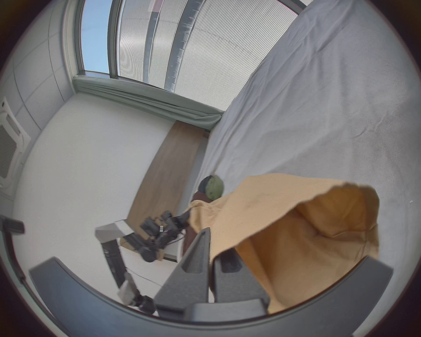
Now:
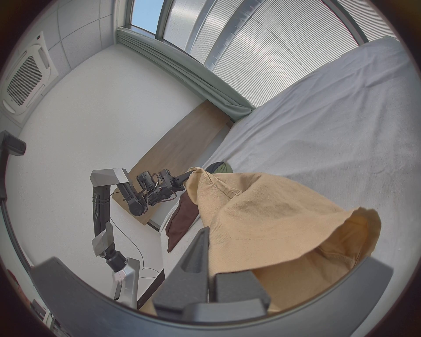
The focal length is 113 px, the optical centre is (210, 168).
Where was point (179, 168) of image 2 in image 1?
[173, 195]
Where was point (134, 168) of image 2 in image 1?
[131, 209]
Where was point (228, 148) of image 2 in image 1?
[212, 159]
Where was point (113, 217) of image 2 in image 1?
[129, 266]
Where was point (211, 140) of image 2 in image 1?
[194, 156]
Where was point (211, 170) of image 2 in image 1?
[203, 186]
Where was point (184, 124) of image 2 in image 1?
[164, 151]
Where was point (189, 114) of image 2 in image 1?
[165, 139]
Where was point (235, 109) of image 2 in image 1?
[206, 119]
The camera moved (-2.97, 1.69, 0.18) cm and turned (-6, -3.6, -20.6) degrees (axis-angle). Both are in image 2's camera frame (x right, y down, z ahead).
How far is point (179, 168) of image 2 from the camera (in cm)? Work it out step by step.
Match in image 1: (173, 195)
Lens distortion: small
With the camera's turn undone = (173, 195) rotated by (6, 3.6, 20.6) degrees = (176, 170)
Shift in x = 176 - 179 = -3 px, too small to triangulate
Depth by eye: about 103.6 cm
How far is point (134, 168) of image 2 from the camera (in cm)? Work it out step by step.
Match in image 1: (131, 209)
Lens distortion: too large to triangulate
Depth by eye: about 89.2 cm
